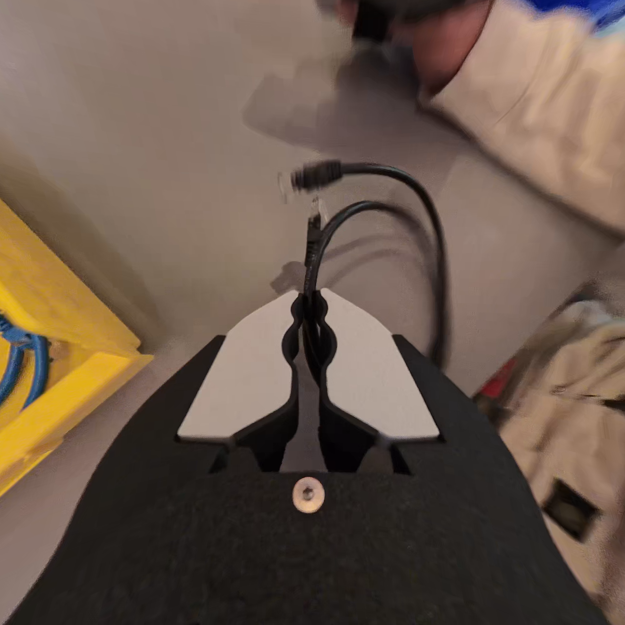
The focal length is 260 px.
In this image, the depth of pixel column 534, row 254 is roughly 251 millimetres.
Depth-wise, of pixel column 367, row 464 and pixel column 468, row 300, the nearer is pixel column 367, row 464.
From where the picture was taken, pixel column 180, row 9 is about 222 millimetres away.
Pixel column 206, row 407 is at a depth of 69 millimetres.
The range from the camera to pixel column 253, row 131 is 218 millimetres.
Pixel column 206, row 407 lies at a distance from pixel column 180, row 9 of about 331 millimetres.
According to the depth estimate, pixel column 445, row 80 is 226 millimetres from the camera.
